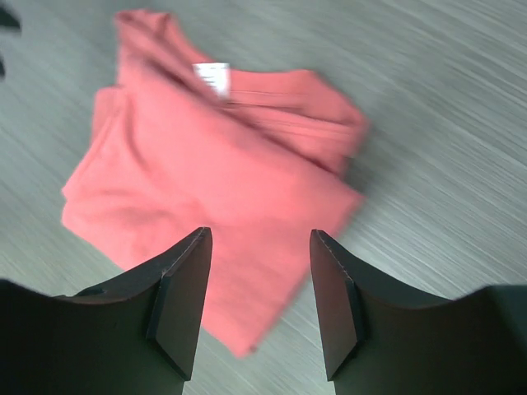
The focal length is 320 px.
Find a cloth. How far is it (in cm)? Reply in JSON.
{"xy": [248, 164], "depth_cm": 24.5}
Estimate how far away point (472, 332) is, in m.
0.04
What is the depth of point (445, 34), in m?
0.22
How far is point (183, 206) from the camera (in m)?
0.29
